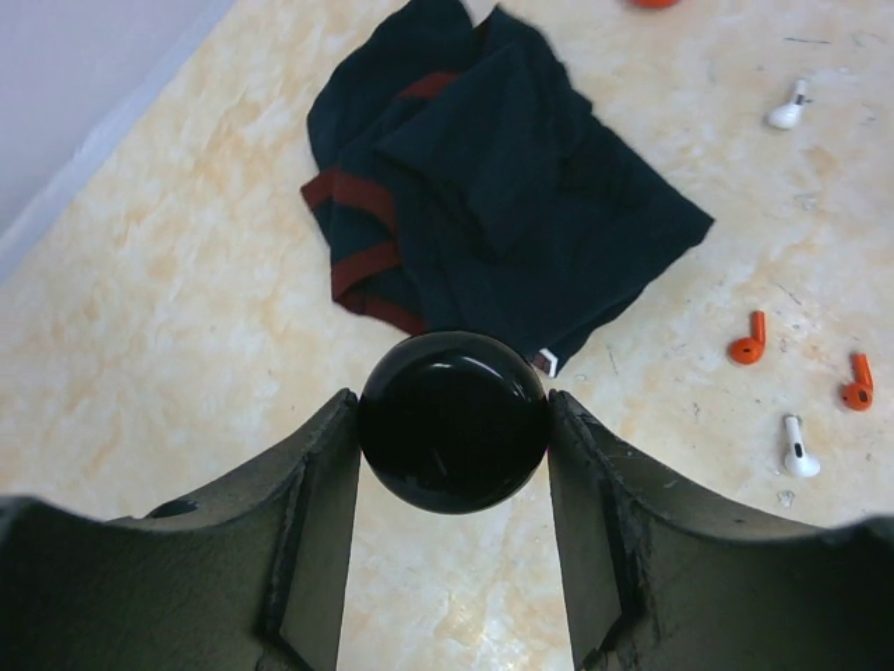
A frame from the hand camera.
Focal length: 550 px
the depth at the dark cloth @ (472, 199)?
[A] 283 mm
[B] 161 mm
A
